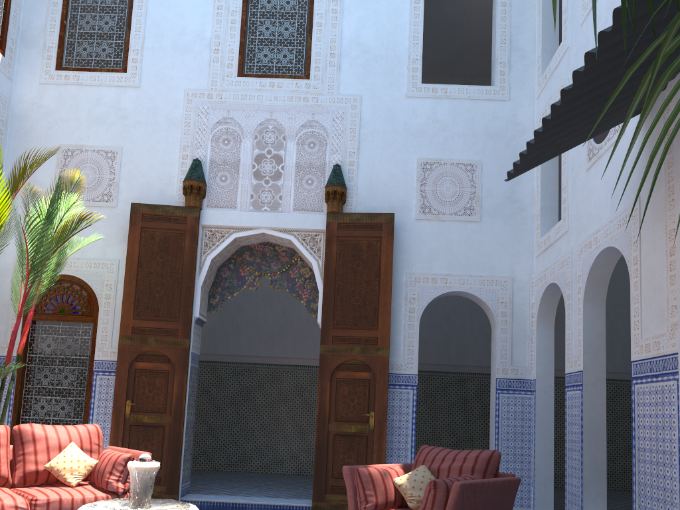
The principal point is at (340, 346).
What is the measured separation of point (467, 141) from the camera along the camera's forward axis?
16.6ft

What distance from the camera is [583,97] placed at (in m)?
2.43

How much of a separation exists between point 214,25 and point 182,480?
13.1ft

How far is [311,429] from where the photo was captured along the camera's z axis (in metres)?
7.07

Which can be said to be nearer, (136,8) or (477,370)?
(136,8)

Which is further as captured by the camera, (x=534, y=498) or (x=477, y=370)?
(x=477, y=370)

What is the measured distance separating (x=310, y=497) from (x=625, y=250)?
10.7 feet

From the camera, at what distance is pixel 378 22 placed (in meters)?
5.21

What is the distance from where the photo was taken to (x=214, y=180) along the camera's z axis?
5053 millimetres

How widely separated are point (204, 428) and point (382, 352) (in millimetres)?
3231

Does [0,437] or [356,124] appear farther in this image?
[356,124]

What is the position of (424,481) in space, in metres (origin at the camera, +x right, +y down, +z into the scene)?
(0.47, 0.75, 3.22)

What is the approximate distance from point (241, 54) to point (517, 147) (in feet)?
8.48

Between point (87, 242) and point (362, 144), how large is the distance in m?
2.52

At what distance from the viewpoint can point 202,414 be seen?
23.3ft

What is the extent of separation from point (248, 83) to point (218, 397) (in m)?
3.62

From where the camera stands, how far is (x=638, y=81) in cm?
257

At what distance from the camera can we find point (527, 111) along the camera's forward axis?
16.7 feet

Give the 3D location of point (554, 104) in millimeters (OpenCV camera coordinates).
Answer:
(888, -1002, 2405)

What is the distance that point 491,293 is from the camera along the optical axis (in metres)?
4.90

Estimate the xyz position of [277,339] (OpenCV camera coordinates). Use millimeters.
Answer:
(-769, -98, 7200)

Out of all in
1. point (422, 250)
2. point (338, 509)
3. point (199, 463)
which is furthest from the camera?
point (199, 463)

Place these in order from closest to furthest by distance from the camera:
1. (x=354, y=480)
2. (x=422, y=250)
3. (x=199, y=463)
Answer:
(x=354, y=480) < (x=422, y=250) < (x=199, y=463)
